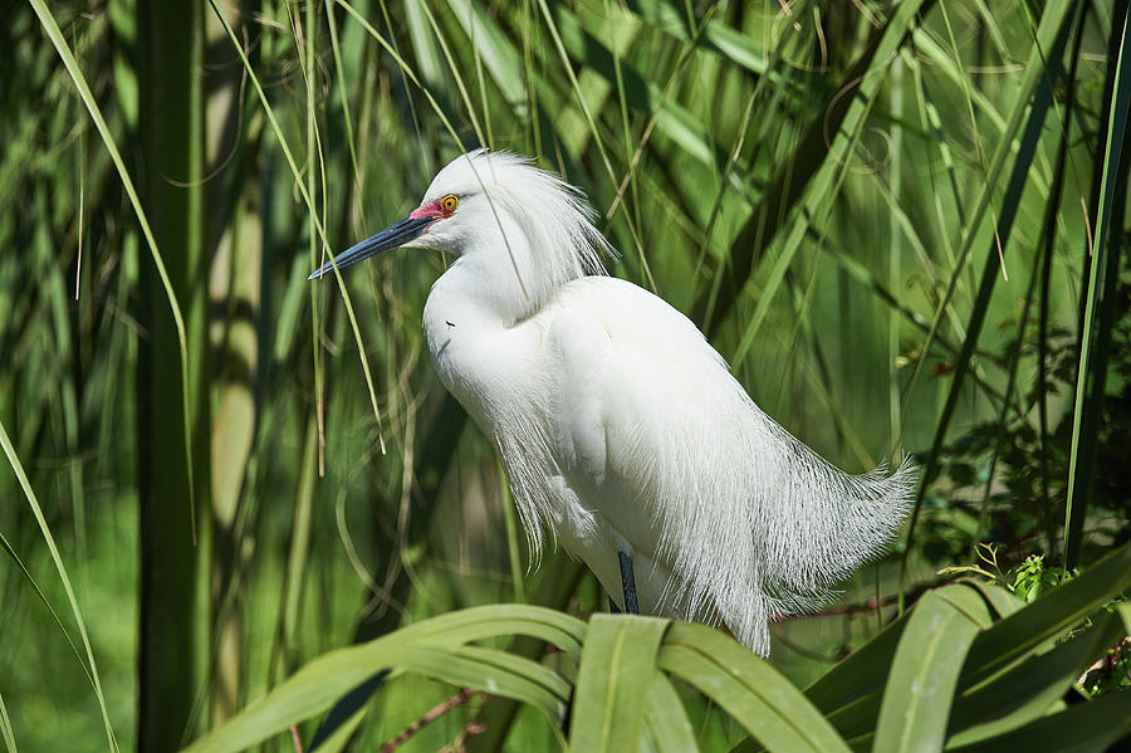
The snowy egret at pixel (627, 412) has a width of 16.5 cm.
